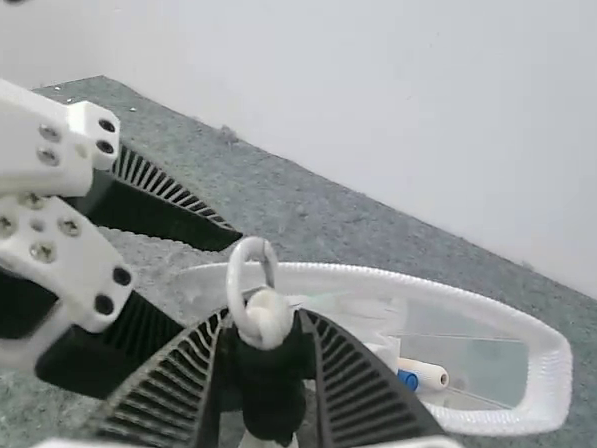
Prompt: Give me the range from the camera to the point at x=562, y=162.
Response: 425 millimetres.

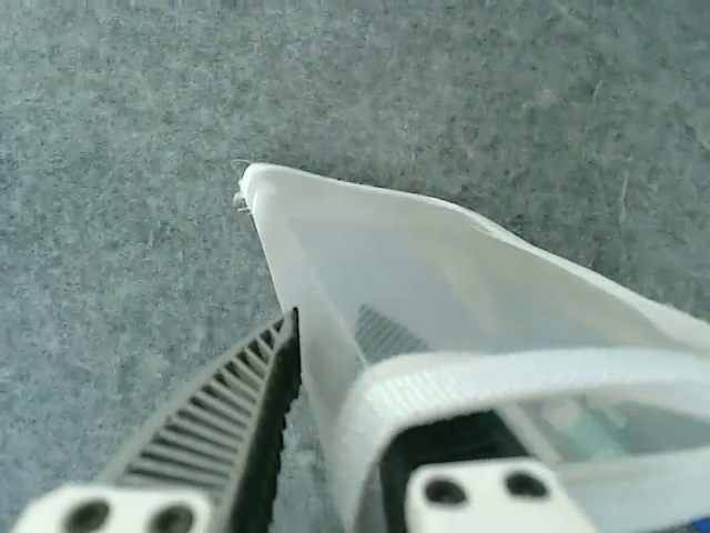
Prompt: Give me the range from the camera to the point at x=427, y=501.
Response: 73 millimetres.

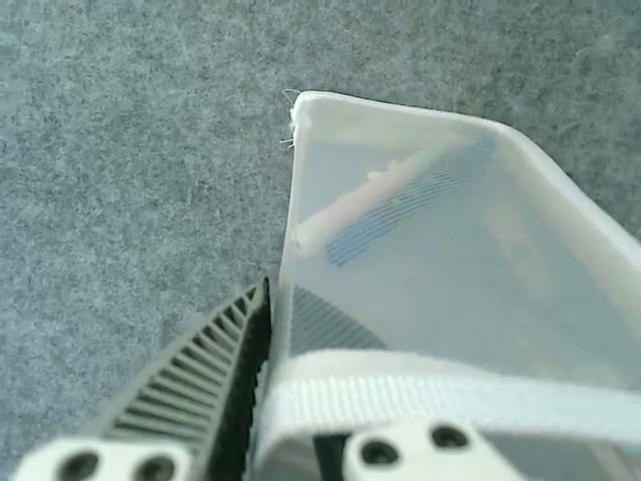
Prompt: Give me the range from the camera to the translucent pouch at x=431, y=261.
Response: 190 millimetres.

